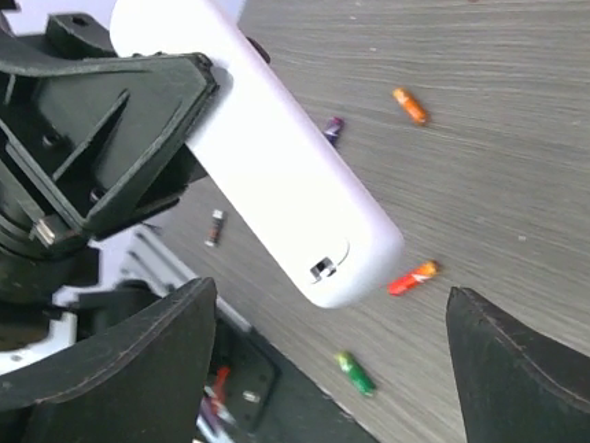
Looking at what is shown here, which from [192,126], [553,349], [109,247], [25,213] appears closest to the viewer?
[553,349]

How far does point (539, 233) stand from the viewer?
31.7 centimetres

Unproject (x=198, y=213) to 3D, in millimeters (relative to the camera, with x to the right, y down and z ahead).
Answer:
(-117, -10, 669)

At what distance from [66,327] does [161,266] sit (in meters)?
0.267

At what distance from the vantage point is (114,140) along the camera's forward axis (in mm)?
209

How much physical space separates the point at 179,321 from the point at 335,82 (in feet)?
1.406

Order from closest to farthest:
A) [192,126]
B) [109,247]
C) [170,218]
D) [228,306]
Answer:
[192,126] → [228,306] → [170,218] → [109,247]

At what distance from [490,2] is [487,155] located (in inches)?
4.77

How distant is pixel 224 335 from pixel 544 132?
351 millimetres

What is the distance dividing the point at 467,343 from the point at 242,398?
0.414 m

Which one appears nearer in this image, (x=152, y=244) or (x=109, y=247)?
(x=152, y=244)

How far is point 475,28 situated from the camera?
0.394 m

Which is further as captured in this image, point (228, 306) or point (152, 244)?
point (152, 244)

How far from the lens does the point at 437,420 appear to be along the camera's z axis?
34.5cm

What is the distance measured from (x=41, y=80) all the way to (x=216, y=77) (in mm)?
77

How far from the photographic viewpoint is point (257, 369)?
0.494m

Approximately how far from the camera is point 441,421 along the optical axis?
34.3 centimetres

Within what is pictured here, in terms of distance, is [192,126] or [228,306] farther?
[228,306]

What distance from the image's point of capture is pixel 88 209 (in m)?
0.213

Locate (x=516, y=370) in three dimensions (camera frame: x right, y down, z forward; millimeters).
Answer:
(38, 26, 88)

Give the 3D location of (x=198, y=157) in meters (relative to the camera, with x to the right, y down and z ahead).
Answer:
(-0.035, -0.024, 0.201)

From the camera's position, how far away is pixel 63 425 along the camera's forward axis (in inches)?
2.77

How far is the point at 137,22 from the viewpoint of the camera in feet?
0.652
